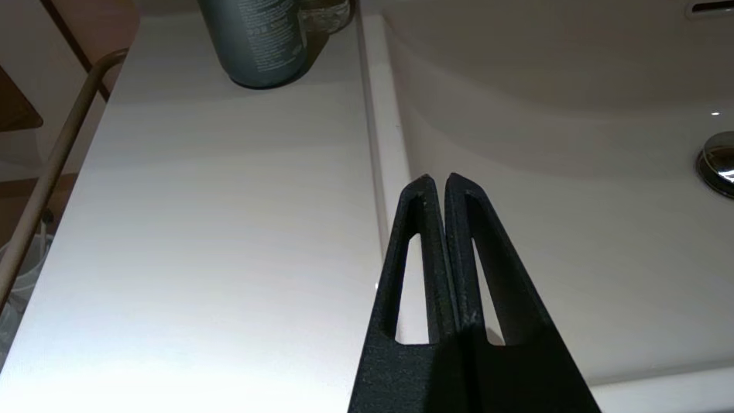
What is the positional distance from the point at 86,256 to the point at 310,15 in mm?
281

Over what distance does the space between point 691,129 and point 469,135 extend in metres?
0.222

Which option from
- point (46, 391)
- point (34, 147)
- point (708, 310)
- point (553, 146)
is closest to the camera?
point (46, 391)

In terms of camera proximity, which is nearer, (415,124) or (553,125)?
(415,124)

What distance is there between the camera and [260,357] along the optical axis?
285 millimetres

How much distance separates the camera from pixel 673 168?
43.0 centimetres

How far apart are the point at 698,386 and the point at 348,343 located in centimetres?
17.2

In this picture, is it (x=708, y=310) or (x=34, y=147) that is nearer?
(x=708, y=310)

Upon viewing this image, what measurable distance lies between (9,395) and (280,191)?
7.69 inches

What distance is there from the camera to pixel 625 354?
1.053 feet

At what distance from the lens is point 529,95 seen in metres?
0.460

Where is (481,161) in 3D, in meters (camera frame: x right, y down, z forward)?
(0.094, -0.037, 0.411)

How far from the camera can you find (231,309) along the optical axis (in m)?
0.307

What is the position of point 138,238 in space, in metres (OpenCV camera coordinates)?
(-0.155, 0.022, 0.349)

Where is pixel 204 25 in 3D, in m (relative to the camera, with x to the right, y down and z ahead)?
(-0.165, -0.183, 0.522)

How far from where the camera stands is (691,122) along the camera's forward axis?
461 millimetres

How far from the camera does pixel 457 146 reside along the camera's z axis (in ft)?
1.329

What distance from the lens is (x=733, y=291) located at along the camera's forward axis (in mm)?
346

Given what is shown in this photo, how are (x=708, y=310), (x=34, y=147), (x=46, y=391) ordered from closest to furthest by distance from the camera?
(x=46, y=391), (x=708, y=310), (x=34, y=147)

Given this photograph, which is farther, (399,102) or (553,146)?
(553,146)

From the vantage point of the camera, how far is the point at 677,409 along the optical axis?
0.195 m

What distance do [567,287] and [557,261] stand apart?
0.022 metres

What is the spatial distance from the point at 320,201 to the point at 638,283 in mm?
238
